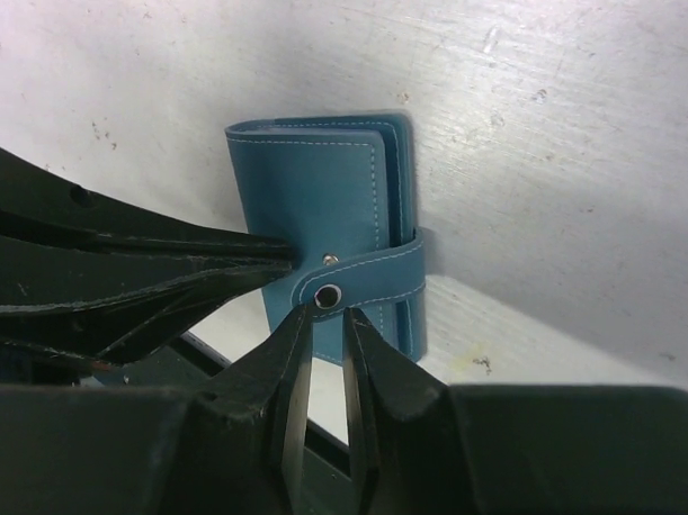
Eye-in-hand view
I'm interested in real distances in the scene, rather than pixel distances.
**How much is the distance from the point at (615, 59) to the point at (185, 254)? Reply in plain English.**
The actual distance between the point at (615, 59) and the point at (185, 254) is close to 14.0 cm.

**The point at (194, 209) and the point at (533, 187): which one is nearer to the camera? Reply in plain English.**
Between the point at (194, 209) and the point at (533, 187), the one that comes first in depth is the point at (533, 187).

**Work out how far the point at (589, 289) is from the camera's viewpoint. Reply in plain English.**
The range from the camera to the point at (589, 289) is 14.1 cm.

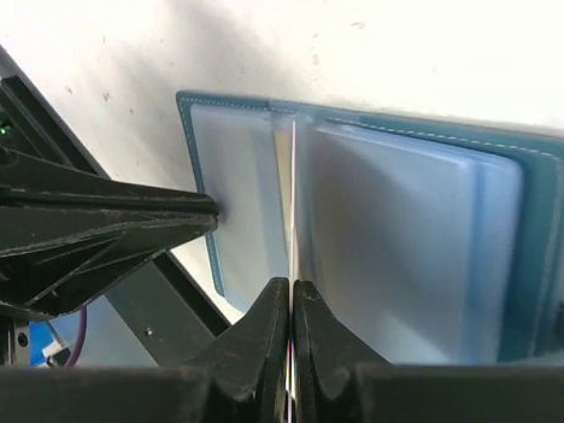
**How much is the distance from the point at (370, 291) to the point at (233, 305)? Reply in plain English.**
The actual distance between the point at (370, 291) and the point at (233, 305) is close to 10.5 cm.

**The point at (415, 68) and the point at (370, 291): which one is nearer to the camera? Reply in plain English.**
Between the point at (415, 68) and the point at (370, 291), the one that comes first in depth is the point at (415, 68).

**Work out how far the point at (511, 77) is from the camera's viewpoint. Reply in plain English.**
The range from the camera to the point at (511, 77) is 10.4 cm.

